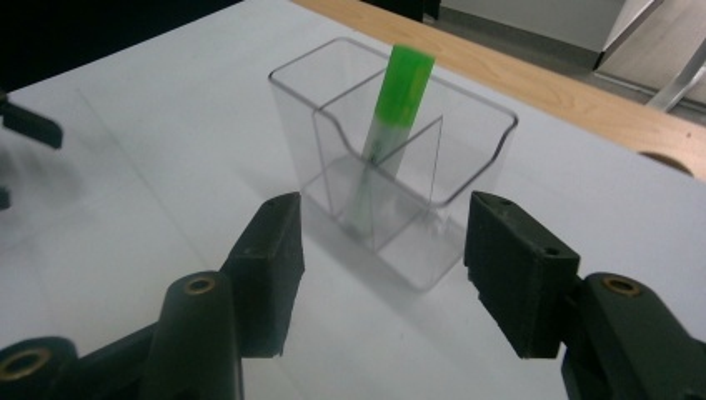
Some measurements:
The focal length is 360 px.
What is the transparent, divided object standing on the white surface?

It is a clear plastic desk organiser with several compartments.

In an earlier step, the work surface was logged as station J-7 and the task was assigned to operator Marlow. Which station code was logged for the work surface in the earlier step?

J-7

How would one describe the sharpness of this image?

Somewhat soft and blurry

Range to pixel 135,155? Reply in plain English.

Pixel 135,155 sits about 32.8 cm away.

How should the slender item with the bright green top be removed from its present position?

Grip gently and lift straight upward

